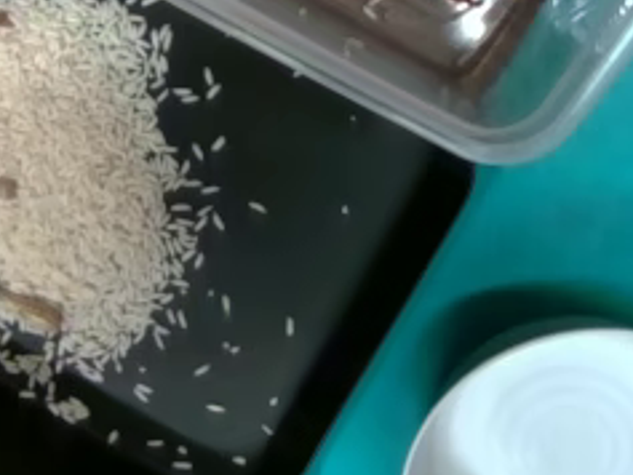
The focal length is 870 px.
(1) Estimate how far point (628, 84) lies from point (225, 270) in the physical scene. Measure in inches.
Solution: 6.0 in.
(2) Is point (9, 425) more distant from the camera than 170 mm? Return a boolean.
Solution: True
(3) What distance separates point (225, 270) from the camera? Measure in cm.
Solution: 31.6 cm.
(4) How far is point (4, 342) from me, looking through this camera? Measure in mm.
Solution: 329 mm.
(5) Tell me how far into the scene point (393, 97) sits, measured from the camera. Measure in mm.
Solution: 213 mm.
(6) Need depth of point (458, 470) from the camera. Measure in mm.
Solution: 319 mm.
